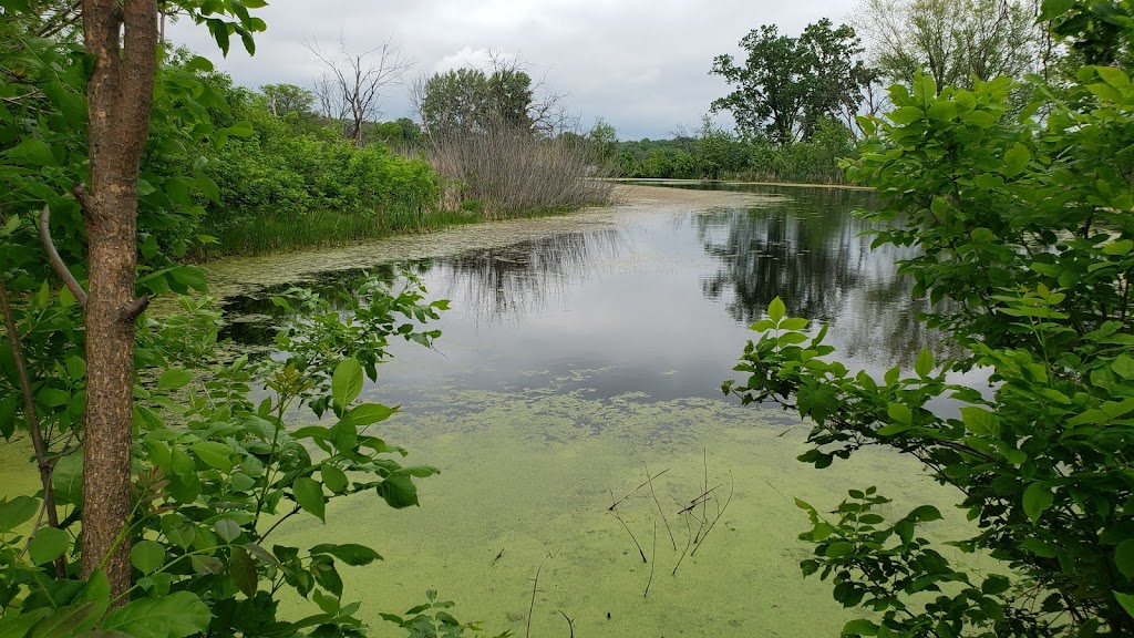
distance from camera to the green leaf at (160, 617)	73 cm
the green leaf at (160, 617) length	10 cm
